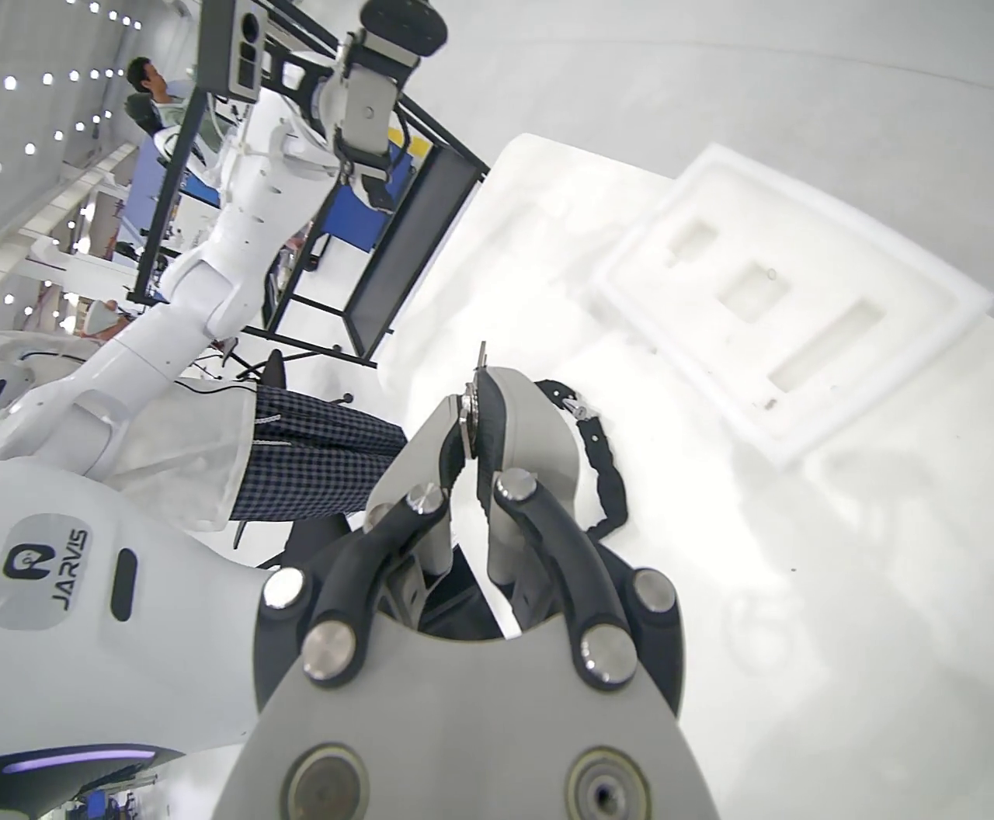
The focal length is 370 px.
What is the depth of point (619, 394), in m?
0.473
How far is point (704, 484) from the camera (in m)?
0.387
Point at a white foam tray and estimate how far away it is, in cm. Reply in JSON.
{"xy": [795, 308], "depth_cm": 33.4}
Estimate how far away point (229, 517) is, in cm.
84.8
